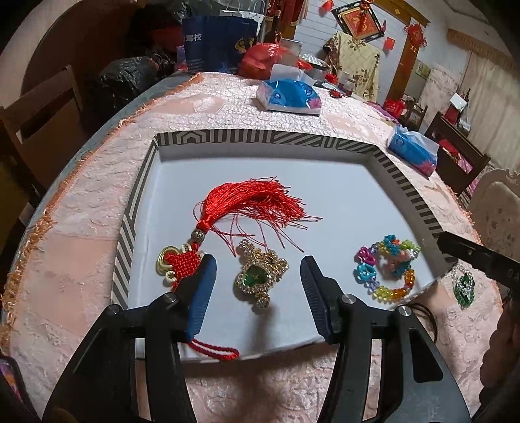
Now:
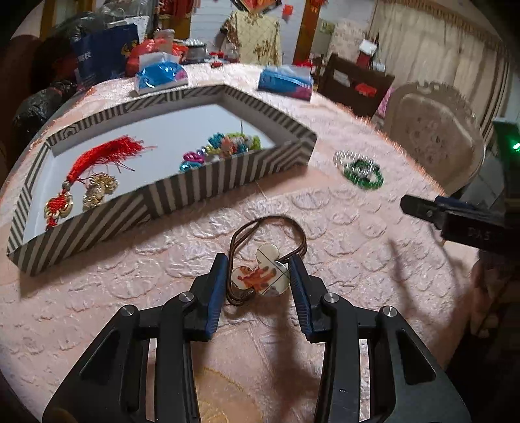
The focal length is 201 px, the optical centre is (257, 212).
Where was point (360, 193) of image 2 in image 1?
[459, 312]
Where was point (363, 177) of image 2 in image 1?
[464, 295]
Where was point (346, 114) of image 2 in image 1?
[454, 202]
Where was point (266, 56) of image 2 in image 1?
[363, 86]
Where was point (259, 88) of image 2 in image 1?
[389, 150]
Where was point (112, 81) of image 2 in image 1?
[223, 74]
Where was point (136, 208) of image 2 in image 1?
hidden
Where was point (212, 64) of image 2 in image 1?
[331, 92]
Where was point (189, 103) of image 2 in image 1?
[337, 156]
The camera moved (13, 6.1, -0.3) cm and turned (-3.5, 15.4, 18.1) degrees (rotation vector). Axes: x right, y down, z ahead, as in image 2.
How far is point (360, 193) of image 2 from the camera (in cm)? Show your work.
In image 1: (459, 312)
Lens distortion: too large to triangulate
Depth by eye ≈ 20.9 cm
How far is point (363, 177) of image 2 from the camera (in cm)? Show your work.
In image 1: (464, 295)
Lens distortion: too large to triangulate
Depth by eye ≈ 22.6 cm
